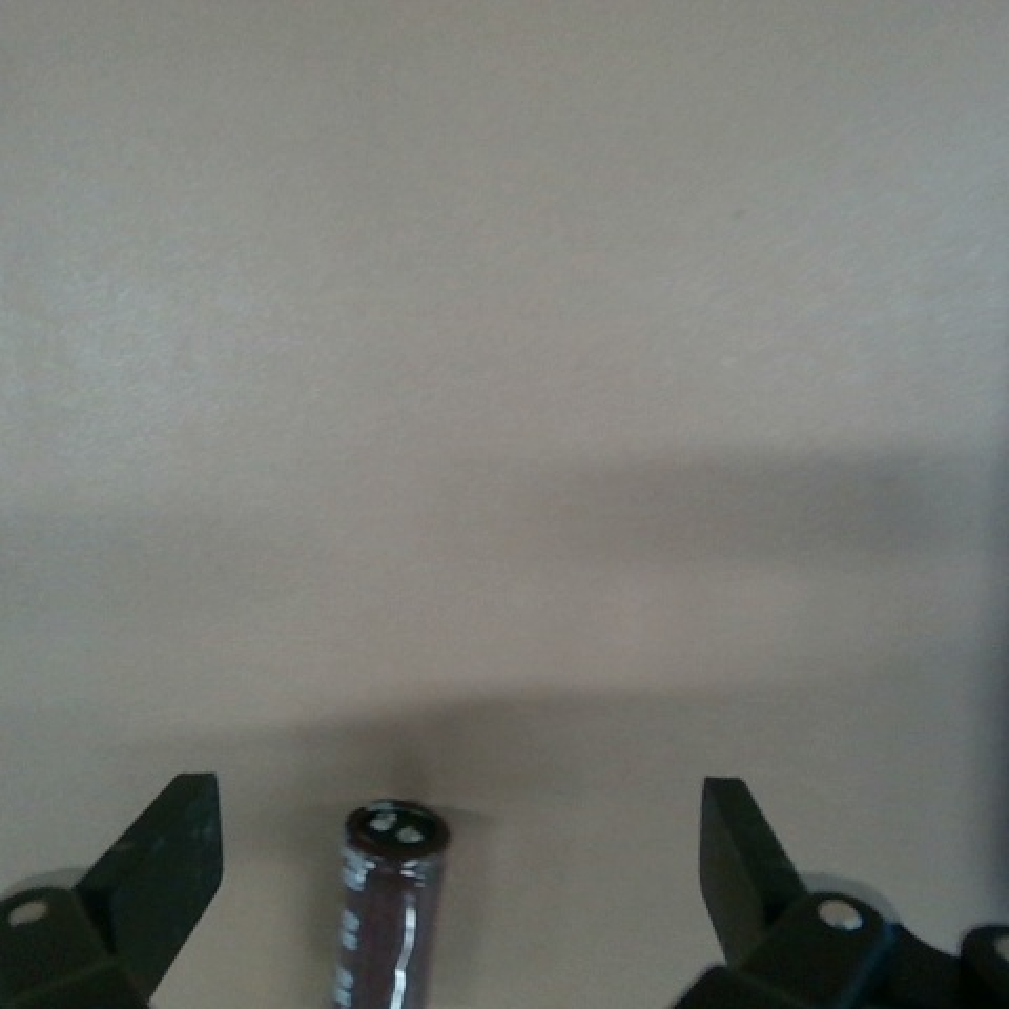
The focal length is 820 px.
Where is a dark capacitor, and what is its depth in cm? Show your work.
Location: (392, 907)
Opposite edges: (343, 902), (438, 909)
Apparent size = √((438 - 343)² + (909 - 902)²) = 95 px
Physical size ≈ 2.5 cm
Depth = focal length · physical size / apparent size = 820 · 2.5 / 95 = 21.6 cm
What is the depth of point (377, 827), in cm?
22.2
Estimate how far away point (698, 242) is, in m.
0.22
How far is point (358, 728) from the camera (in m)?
0.23
